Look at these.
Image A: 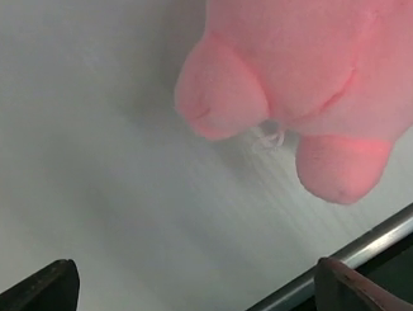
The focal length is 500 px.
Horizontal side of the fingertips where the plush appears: right
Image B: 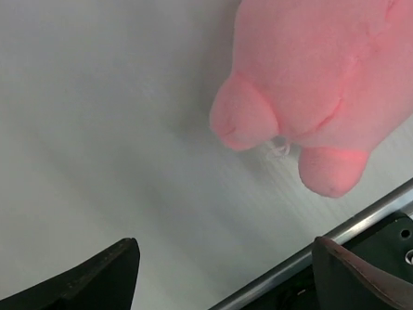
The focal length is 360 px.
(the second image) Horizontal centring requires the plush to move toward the left.
